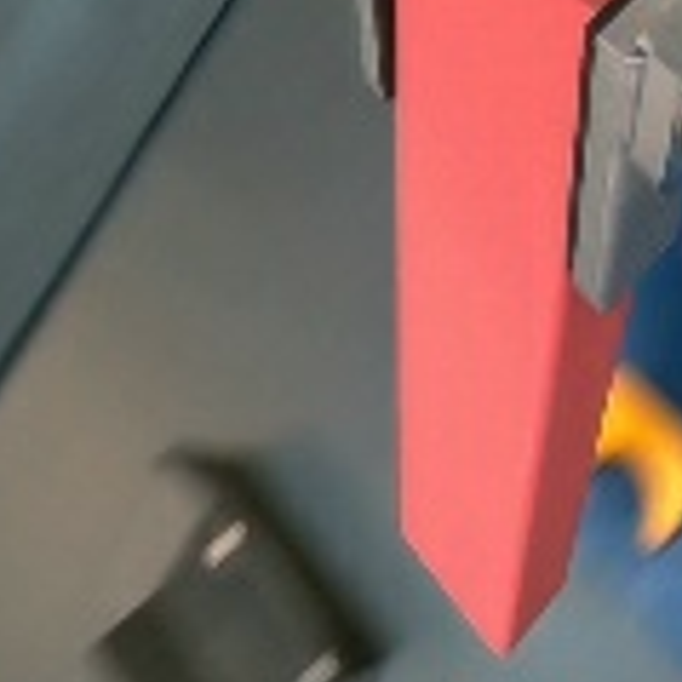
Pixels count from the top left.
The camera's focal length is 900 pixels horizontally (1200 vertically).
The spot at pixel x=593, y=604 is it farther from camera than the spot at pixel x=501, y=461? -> yes
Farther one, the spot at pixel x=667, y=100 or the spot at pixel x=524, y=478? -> the spot at pixel x=524, y=478
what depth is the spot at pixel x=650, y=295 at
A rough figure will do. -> 0.39 metres
